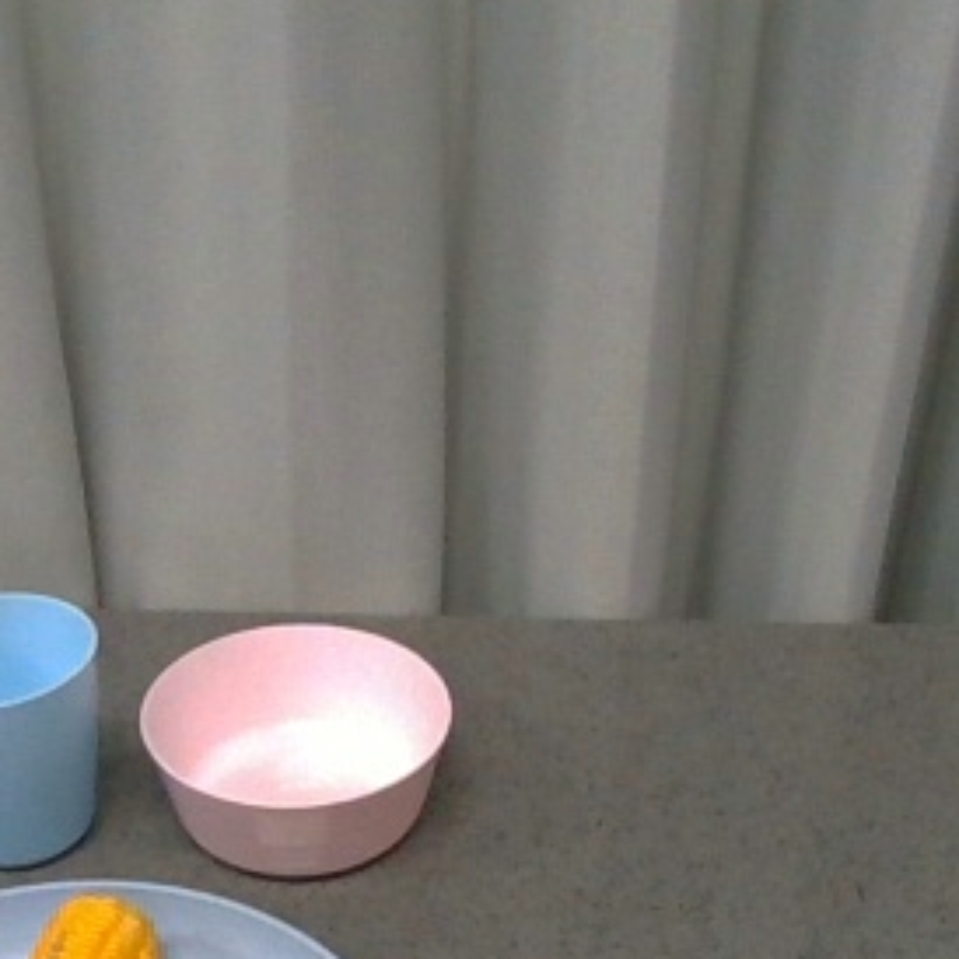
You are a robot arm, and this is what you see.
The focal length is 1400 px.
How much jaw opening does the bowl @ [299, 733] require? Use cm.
11.2 centimeters.
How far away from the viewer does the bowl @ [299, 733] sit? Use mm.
588 millimeters.
